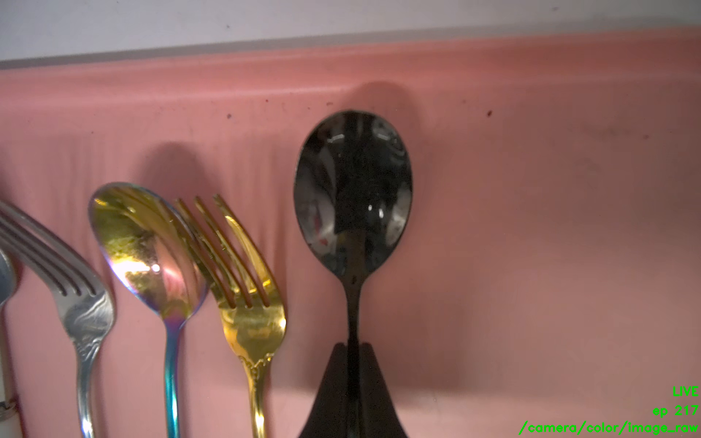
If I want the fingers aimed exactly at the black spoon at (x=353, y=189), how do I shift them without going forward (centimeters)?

0.0 left / 6.0 up

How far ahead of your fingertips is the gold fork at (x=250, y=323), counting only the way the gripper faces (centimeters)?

0.6

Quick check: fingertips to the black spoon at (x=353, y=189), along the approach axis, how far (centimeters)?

1.1

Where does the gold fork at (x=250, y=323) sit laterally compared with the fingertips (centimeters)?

4.0 left

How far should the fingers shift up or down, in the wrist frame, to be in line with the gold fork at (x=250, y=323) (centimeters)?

1.0 up

